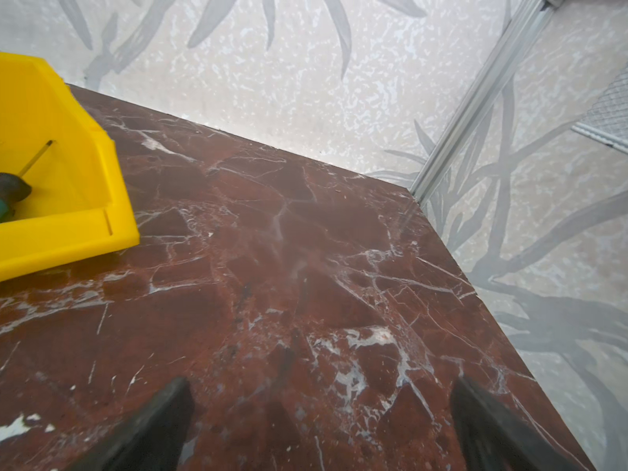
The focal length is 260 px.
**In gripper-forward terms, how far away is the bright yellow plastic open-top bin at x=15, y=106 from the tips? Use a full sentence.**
Along the gripper's pointing direction, the bright yellow plastic open-top bin lies ahead of the fingertips by 189 millimetres.

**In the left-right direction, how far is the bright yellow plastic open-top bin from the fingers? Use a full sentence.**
Compared with the fingertips, the bright yellow plastic open-top bin sits off to the side by 270 millimetres left.

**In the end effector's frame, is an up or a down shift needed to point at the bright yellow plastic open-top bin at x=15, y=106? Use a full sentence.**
For pointing at the bright yellow plastic open-top bin at x=15, y=106, the required vertical shift in the gripper frame is up.

